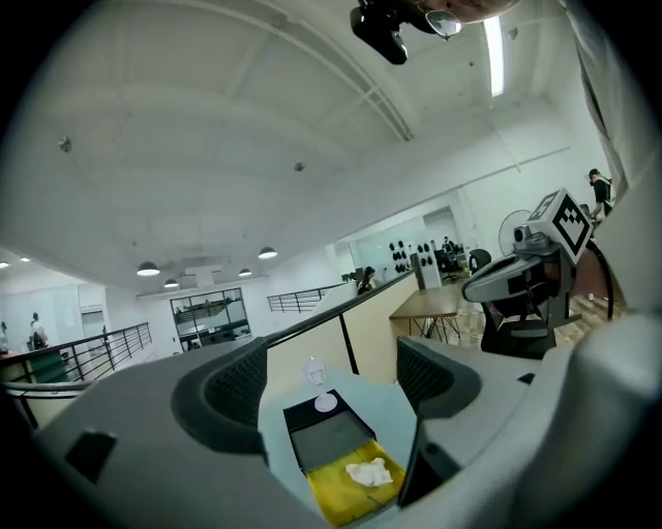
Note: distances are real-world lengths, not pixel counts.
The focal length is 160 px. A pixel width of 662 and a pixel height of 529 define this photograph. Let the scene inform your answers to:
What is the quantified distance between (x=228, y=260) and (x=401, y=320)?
6.610 meters

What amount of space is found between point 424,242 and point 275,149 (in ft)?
14.586

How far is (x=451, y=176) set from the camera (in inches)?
83.36

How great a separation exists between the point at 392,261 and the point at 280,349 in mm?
4862

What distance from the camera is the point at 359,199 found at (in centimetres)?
338.3

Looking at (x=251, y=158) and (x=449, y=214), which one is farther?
(x=449, y=214)

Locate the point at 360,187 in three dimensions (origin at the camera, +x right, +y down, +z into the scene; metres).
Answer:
(0.616, -1.685, 3.297)

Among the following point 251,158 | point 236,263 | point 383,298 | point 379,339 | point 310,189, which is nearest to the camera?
point 379,339

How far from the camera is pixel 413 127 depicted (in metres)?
2.109

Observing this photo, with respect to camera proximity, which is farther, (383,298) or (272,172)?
(272,172)

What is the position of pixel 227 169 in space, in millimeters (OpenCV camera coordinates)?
(-2047, -1782, 2414)

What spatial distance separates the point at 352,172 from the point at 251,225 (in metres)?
3.497

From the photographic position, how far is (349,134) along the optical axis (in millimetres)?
2416

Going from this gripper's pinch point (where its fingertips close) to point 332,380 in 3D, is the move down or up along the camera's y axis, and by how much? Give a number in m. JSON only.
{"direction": "down", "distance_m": 0.524}

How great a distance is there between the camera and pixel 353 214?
11.649 feet

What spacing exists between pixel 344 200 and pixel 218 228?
3.799 meters

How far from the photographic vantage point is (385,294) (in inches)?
57.82

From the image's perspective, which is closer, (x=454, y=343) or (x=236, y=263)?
(x=454, y=343)

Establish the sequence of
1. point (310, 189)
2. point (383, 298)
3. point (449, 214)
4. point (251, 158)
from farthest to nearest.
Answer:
1. point (449, 214)
2. point (310, 189)
3. point (251, 158)
4. point (383, 298)

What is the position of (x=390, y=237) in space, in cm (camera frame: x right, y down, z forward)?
(187.4, -81.6, 489.8)

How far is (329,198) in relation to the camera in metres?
3.910

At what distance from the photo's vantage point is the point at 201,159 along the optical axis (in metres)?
1.917

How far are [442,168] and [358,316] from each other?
2.898 m

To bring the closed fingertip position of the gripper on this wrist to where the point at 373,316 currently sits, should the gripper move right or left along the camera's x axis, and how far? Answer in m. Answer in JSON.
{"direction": "right", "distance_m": 0.335}

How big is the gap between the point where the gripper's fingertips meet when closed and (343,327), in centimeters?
96.1

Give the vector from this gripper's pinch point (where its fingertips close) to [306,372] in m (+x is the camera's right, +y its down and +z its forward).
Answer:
(-0.088, 0.281, 0.300)

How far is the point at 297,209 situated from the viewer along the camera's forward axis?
471.2cm
